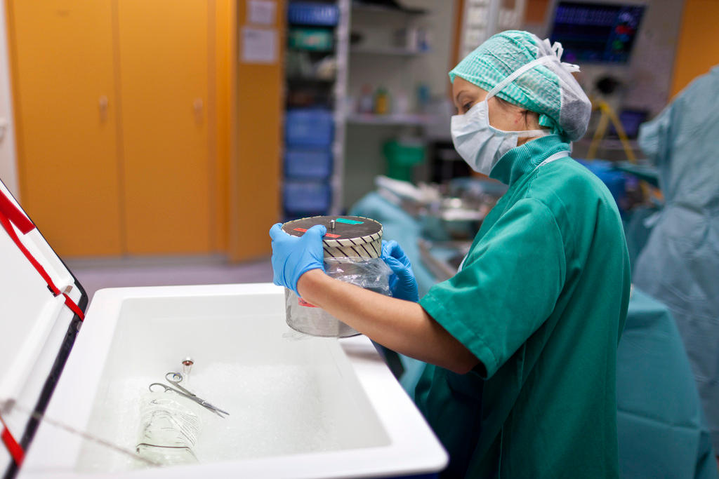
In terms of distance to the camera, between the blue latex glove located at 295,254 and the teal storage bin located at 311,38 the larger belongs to the teal storage bin.
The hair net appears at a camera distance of 1.66 m.
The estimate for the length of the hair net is 0.26 m.
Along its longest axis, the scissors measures 0.17 m.
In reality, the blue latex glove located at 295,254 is 0.12 m wide.
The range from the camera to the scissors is 1.71 m.
